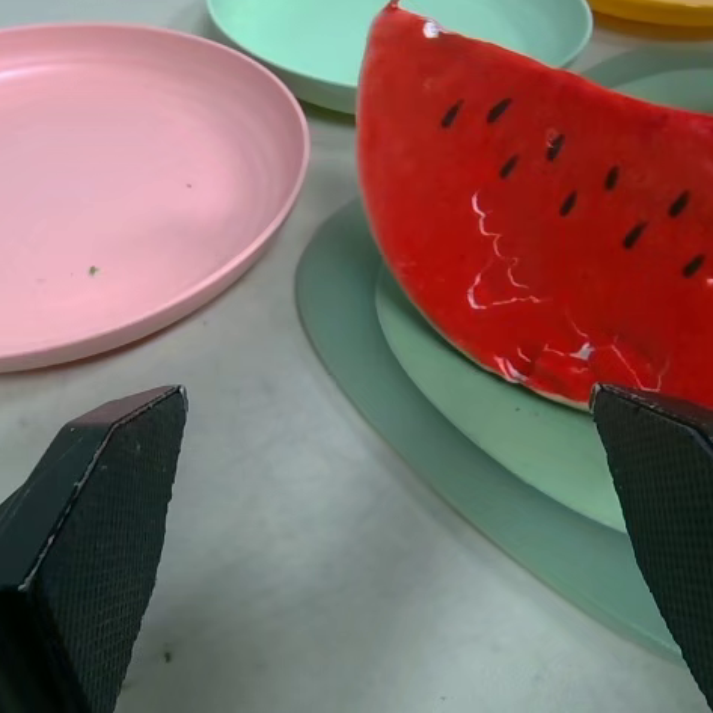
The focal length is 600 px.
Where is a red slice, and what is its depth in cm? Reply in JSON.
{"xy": [578, 232], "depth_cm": 14.7}
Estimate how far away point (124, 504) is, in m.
0.076
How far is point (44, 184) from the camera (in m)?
0.232
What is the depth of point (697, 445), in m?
0.073
